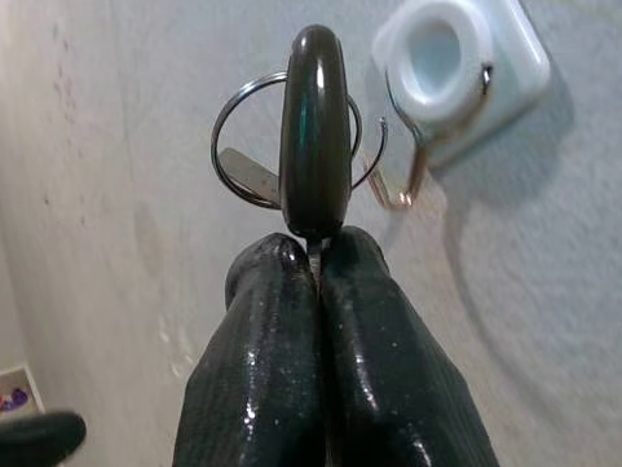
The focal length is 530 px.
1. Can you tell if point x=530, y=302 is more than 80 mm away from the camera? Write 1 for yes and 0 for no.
1
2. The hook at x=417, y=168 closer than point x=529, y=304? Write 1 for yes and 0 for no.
0
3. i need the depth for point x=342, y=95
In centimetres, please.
8.6 cm.
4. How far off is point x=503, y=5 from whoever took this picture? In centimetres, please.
12.1 cm.
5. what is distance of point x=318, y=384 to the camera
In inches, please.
2.5 in.
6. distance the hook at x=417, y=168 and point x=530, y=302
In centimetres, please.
4.8 cm.
